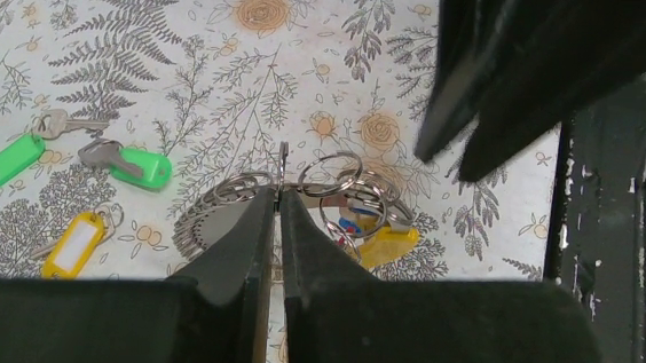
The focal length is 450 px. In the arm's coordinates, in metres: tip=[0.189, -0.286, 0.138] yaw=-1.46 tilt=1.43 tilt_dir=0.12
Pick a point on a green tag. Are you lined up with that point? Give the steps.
Green tag: pixel (23, 152)
Going straight down, the gripper lands at: (289, 286)
Error right in the image ≈ -0.182 m
Error up in the image ≈ 0.089 m
Image right, in the arm's axes = (cos(yaw), sin(yaw)) = (cos(-1.46), sin(-1.46)) = (0.111, -0.994)
Image up, in the arm's axes = (-sin(yaw), cos(yaw)) = (0.994, 0.111)
Move = error right × image right + error up × image up = -0.182 × (0.111, -0.994) + 0.089 × (0.994, 0.111) = (0.068, 0.191) m
Target = tip + move = (0.189, -0.286) + (0.068, 0.191) = (0.257, -0.095) m
Length of the move = √(0.068² + 0.191²) = 0.203 m
Lined up (within 0.02 m)? 0.203 ≥ 0.02, so no
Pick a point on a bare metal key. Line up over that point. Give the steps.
Bare metal key: pixel (53, 123)
Going straight down, the gripper lands at: (289, 286)
Error right in the image ≈ -0.169 m
Error up in the image ≈ 0.113 m
Image right, in the arm's axes = (cos(yaw), sin(yaw)) = (cos(-1.46), sin(-1.46)) = (0.111, -0.994)
Image up, in the arm's axes = (-sin(yaw), cos(yaw)) = (0.994, 0.111)
Move = error right × image right + error up × image up = -0.169 × (0.111, -0.994) + 0.113 × (0.994, 0.111) = (0.094, 0.181) m
Target = tip + move = (0.189, -0.286) + (0.094, 0.181) = (0.283, -0.105) m
Length of the move = √(0.094² + 0.181²) = 0.204 m
Lined up before the move (within 0.02 m)? 0.204 ≥ 0.02, so no
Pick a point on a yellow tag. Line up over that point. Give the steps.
Yellow tag: pixel (67, 260)
Going straight down, the gripper lands at: (289, 286)
Error right in the image ≈ -0.133 m
Error up in the image ≈ 0.015 m
Image right, in the arm's axes = (cos(yaw), sin(yaw)) = (cos(-1.46), sin(-1.46)) = (0.111, -0.994)
Image up, in the arm's axes = (-sin(yaw), cos(yaw)) = (0.994, 0.111)
Move = error right × image right + error up × image up = -0.133 × (0.111, -0.994) + 0.015 × (0.994, 0.111) = (0.000, 0.134) m
Target = tip + move = (0.189, -0.286) + (0.000, 0.134) = (0.189, -0.152) m
Length of the move = √(0.000² + 0.134²) = 0.134 m
Lined up before the move (within 0.02 m)? 0.134 ≥ 0.02, so no
